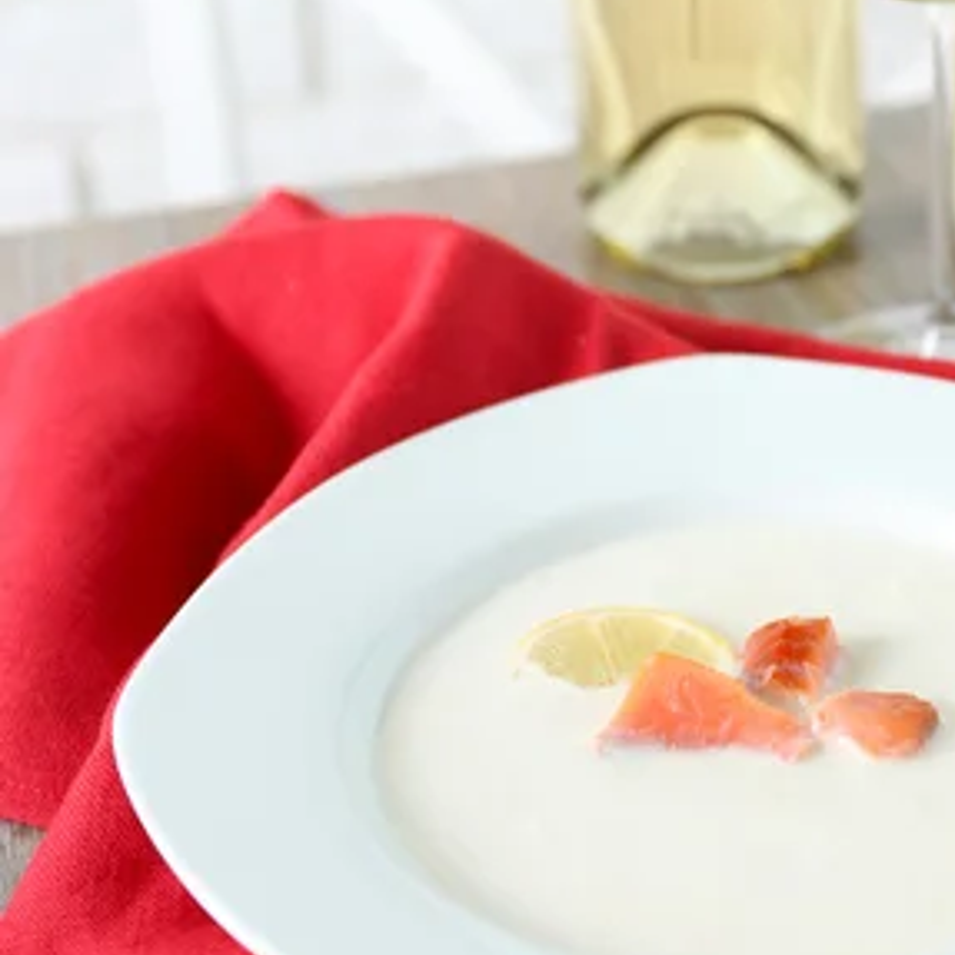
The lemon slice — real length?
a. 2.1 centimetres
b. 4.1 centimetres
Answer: b
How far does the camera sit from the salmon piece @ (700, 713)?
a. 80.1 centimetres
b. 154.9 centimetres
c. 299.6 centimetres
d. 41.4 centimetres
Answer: a
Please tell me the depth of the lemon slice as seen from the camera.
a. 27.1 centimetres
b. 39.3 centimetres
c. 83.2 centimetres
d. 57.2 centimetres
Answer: c
